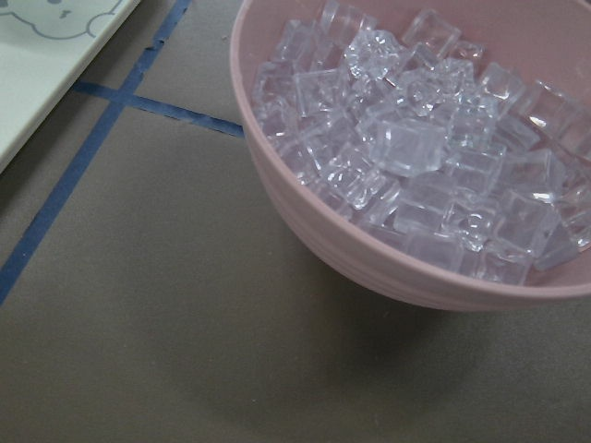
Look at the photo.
### Pixel (87, 319) vs pixel (70, 178), which is nearer the lens?
Pixel (87, 319)

### Pixel (340, 235) vs pixel (266, 317), which is nearer the lens?
Pixel (340, 235)

### Pixel (572, 165) vs pixel (160, 18), which is nearer the lens?
Pixel (572, 165)

### From where this photo was taken, how far away is pixel (138, 88)?
27.8 cm

### Could you tell me how far apart pixel (70, 178) and pixel (87, 319) really are?
8.4 cm

### How far is pixel (160, 18) from pixel (572, 165)?
28.6 cm

### How far does pixel (138, 88) sit from pixel (266, 317)?
17.2 cm

